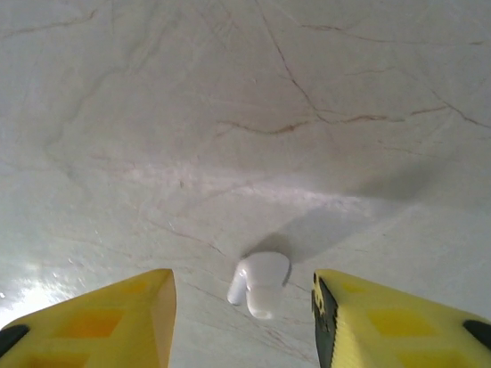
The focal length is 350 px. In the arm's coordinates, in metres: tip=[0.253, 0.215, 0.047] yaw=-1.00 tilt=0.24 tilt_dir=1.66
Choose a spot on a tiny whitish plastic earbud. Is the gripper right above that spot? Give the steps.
Tiny whitish plastic earbud: pixel (259, 282)
Where the gripper would land: (264, 218)
Gap right in the picture ~ 0.000 m
Gap up in the picture ~ -0.022 m
Picture right, in the arm's axes = (cos(yaw), sin(yaw)) = (cos(-1.00), sin(-1.00)) = (0.540, -0.841)
Picture up, in the arm's axes = (-sin(yaw), cos(yaw)) = (0.841, 0.540)
Move = gap right * picture right + gap up * picture up = 0.000 * (0.540, -0.841) + (-0.022) * (0.841, 0.540) = (-0.019, -0.012) m
Goal = tip + move = (0.253, 0.215) + (-0.019, -0.012) = (0.234, 0.203) m
Distance to move = sqrt((-0.019)**2 + (-0.012)**2) = 0.022 m
Lined up (within 0.02 m)? 0.022 >= 0.02, so no
